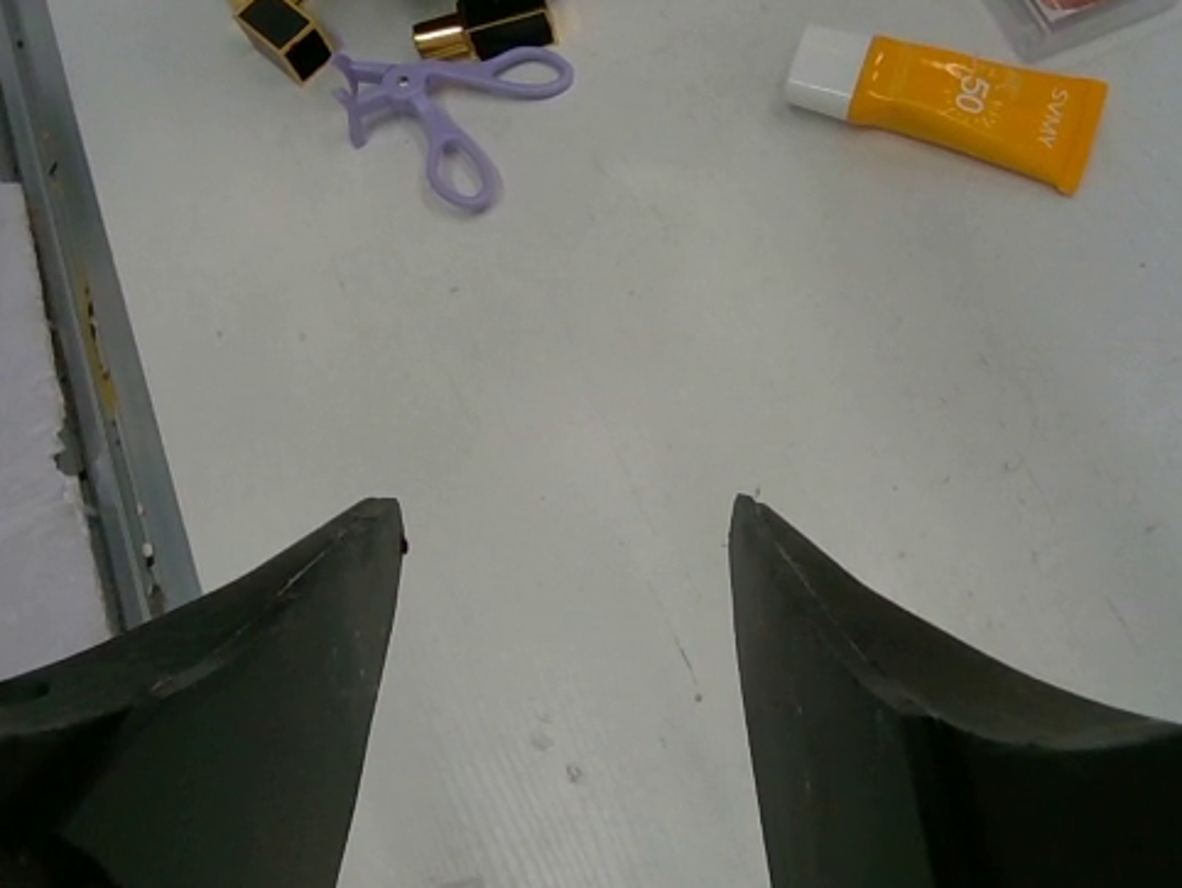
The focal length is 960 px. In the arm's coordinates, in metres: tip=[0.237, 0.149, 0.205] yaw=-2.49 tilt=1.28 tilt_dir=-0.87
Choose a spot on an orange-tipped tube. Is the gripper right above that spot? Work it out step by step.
Orange-tipped tube: pixel (1026, 121)
Spot straight below the gripper: (667, 679)
Error right in the image ≈ 0.138 m
Error up in the image ≈ 0.198 m
Image right, in the arm's axes = (cos(yaw), sin(yaw)) = (cos(-2.49), sin(-2.49)) = (-0.795, -0.606)
Image up, in the arm's axes = (-sin(yaw), cos(yaw)) = (0.606, -0.795)
Move = error right × image right + error up × image up = 0.138 × (-0.795, -0.606) + 0.198 × (0.606, -0.795) = (0.010, -0.241) m
Goal = tip + move = (0.237, 0.149) + (0.010, -0.241) = (0.247, -0.092) m
Distance to move = √(0.010² + (-0.241)²) = 0.241 m
Lined up (within 0.02 m)? 0.241 ≥ 0.02, so no
